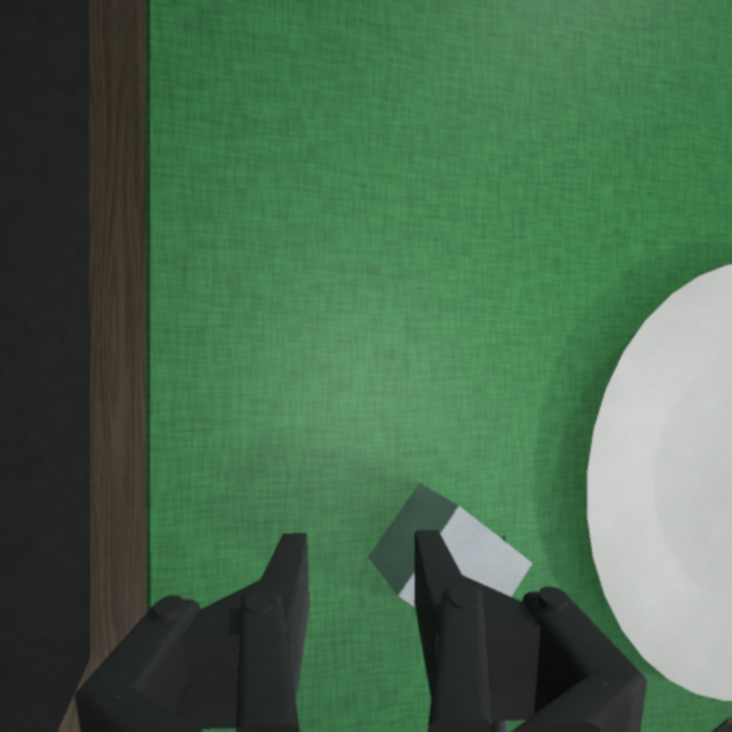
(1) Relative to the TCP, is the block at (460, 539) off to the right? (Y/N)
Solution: Y.
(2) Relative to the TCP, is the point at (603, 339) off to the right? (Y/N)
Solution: Y.
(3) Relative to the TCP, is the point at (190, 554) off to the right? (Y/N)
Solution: N.
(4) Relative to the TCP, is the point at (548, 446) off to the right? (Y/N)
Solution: Y.
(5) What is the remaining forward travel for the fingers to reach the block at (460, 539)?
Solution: 79 mm.
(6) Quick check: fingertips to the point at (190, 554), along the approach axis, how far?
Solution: 88 mm.
